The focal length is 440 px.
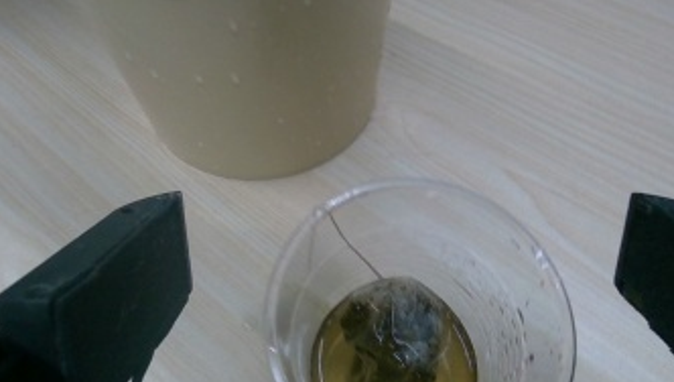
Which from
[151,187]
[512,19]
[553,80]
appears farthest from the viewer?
[512,19]

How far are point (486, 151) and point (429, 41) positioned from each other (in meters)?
0.103

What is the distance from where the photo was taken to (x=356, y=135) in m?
0.249

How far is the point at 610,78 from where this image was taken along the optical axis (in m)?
0.286

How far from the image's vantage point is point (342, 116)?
0.727 ft

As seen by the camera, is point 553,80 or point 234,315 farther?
point 553,80

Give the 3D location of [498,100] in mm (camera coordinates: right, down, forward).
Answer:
(102, -57, 272)

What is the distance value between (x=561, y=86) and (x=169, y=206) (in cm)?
27.8

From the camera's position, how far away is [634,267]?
3.25 inches

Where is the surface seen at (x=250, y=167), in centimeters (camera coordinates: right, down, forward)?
(-4.3, -1.2, 22.4)

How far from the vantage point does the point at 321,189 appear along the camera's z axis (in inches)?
9.15

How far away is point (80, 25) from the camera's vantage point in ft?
1.025

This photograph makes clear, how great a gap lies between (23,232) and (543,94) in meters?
0.300

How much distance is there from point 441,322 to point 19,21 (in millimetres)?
345

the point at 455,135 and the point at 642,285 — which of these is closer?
the point at 642,285

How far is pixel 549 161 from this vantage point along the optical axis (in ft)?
0.803

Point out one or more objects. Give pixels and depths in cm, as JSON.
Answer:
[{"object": "used tea bag", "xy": [392, 330], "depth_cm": 15.2}]

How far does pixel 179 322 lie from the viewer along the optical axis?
7.56 inches
